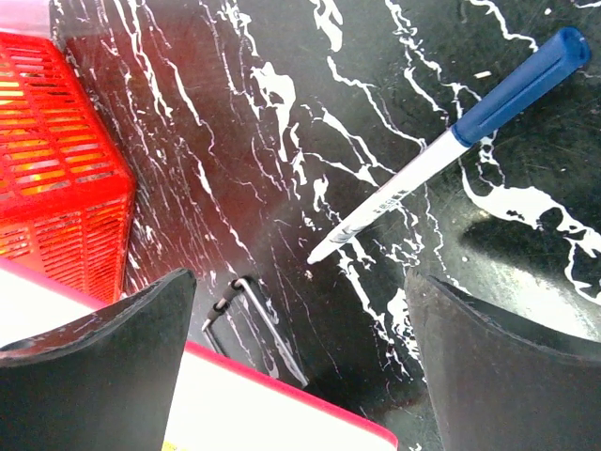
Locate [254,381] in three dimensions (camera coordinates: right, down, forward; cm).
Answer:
(-2.4, 7.2, 17.3)

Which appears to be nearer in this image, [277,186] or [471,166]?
[471,166]

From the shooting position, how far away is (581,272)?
0.13 metres

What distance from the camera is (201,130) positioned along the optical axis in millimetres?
292

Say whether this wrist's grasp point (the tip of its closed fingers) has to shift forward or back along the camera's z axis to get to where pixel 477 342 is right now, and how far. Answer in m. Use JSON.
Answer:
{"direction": "back", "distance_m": 0.061}

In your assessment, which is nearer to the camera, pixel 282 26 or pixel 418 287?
pixel 418 287

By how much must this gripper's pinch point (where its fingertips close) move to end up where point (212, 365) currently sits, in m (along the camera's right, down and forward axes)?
(-0.041, 0.044, 0.022)

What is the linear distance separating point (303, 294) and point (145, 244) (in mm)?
315

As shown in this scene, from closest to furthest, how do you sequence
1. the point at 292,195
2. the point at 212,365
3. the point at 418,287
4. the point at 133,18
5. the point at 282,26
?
1. the point at 418,287
2. the point at 212,365
3. the point at 282,26
4. the point at 292,195
5. the point at 133,18

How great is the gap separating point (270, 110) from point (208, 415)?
0.572 ft

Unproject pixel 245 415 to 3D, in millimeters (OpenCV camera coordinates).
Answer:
(-29, 93, 183)

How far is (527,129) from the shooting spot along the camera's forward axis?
0.425 feet

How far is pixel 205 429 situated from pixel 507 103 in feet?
0.66

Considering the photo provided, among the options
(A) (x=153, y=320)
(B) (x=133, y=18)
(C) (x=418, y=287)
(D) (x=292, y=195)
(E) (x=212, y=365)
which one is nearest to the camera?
(A) (x=153, y=320)

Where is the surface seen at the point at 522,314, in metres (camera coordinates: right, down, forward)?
(0.091, 0.035, 0.152)

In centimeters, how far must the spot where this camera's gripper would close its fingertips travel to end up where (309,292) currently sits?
11.0

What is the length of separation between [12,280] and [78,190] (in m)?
0.26

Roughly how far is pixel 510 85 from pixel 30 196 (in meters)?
0.41

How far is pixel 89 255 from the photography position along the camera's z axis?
0.48 metres

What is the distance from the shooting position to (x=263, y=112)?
0.23 m

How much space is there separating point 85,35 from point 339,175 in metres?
0.39

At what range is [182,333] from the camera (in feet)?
0.44

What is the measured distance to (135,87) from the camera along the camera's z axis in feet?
1.17

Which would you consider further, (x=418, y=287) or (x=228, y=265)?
(x=228, y=265)

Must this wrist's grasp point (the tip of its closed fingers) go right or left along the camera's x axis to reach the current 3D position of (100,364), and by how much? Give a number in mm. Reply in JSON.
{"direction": "left", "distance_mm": 43}

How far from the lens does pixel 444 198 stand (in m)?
0.16

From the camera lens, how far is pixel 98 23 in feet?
1.23
